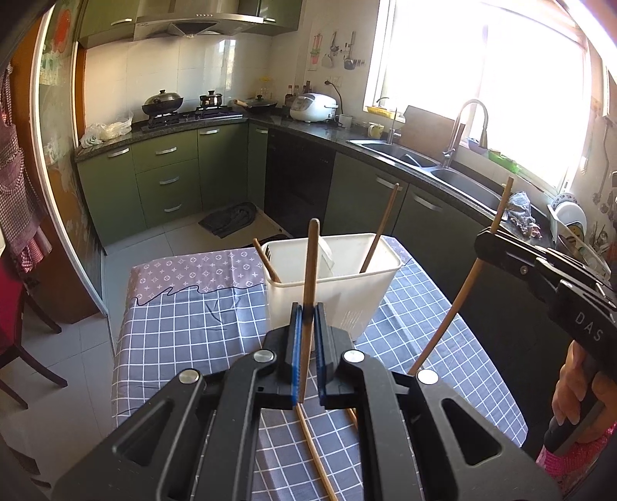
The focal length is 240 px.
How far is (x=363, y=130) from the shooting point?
141.0 cm

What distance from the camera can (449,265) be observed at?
795mm

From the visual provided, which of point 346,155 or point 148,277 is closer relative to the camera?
point 148,277

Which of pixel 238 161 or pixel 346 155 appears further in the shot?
pixel 238 161

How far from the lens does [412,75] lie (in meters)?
1.105

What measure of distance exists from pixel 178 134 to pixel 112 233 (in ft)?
2.766

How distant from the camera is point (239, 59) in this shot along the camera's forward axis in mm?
1557

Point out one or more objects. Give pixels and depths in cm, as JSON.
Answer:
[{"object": "wooden chopstick", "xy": [311, 270], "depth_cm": 11.9}, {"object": "checkered tablecloth", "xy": [185, 332], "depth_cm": 31.2}, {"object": "white utensil basket", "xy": [347, 293], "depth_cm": 23.7}]

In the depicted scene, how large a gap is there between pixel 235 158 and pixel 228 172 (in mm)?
113

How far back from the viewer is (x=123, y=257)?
1338mm

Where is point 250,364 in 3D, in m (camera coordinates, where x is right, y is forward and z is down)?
(-0.019, 0.075, 0.039)

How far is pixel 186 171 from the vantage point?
1.454 meters

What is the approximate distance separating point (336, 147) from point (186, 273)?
35.63 inches

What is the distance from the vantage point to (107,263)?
4.132ft

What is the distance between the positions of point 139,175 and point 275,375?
167.3 cm

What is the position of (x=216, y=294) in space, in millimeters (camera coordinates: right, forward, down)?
(-152, 377, 71)

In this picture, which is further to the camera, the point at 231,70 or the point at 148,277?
the point at 231,70

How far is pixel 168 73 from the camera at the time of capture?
125.2cm
